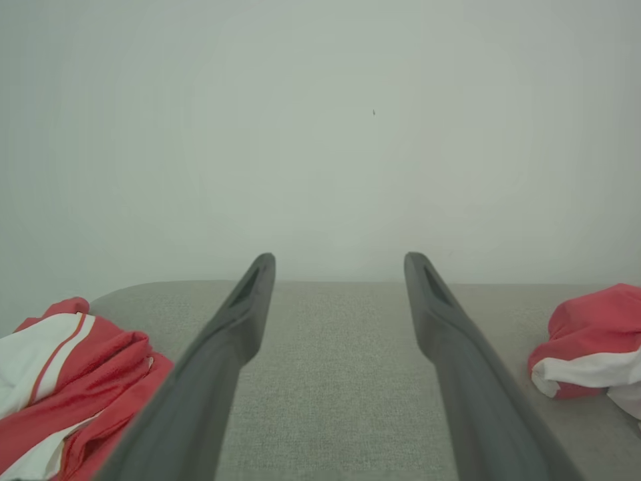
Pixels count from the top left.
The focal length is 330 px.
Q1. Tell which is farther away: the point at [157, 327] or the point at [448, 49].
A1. point at [448, 49]

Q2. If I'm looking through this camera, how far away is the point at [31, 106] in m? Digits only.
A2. 0.532

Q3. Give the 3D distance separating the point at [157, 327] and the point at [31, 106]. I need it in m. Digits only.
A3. 0.459

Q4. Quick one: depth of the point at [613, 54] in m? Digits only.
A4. 0.510

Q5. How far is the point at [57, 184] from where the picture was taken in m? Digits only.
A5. 0.577

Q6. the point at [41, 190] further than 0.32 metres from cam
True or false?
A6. True

